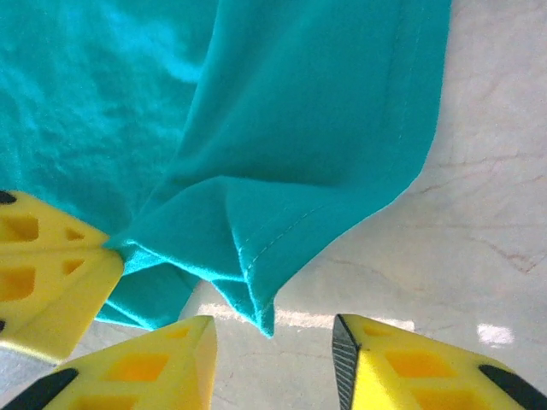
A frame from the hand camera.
tool-frame move to the teal cloth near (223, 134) (cm; positive means left and up and forward) ... 1.9, 4.1, 5.6
